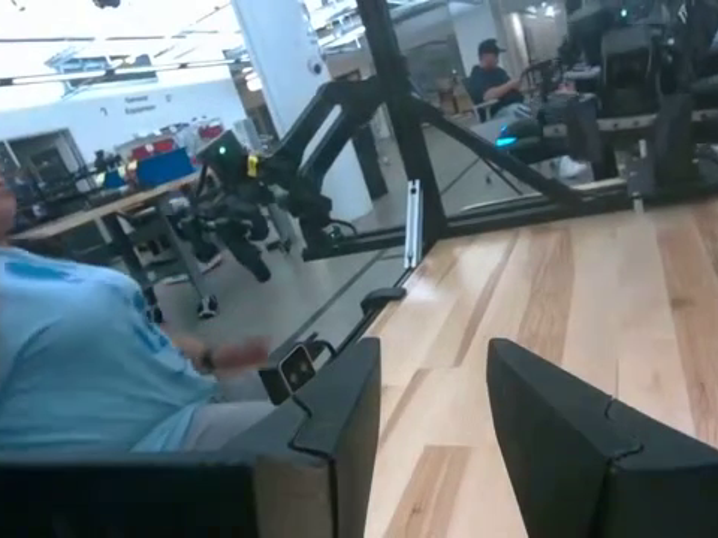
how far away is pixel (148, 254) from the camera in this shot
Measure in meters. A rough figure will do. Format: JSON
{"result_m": 3.64}

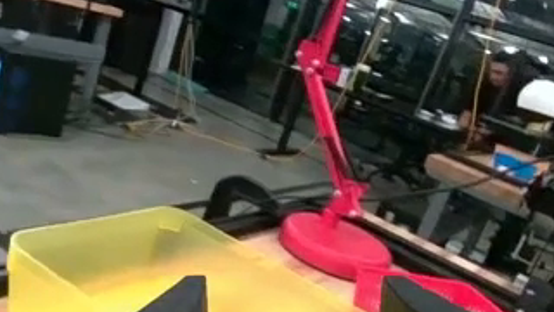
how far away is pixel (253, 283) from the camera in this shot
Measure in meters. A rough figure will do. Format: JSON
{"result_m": 0.46}

